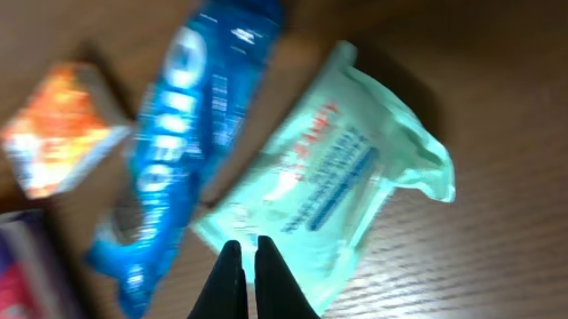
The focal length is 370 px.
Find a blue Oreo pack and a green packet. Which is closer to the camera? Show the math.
Blue Oreo pack: at (200, 95), depth ≈ 17.9 cm
Green packet: at (350, 149), depth ≈ 15.3 cm
Depths: 15.3 < 17.9
Closer: green packet
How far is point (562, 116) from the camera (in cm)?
15.5
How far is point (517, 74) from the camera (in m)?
0.16
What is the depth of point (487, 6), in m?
0.16
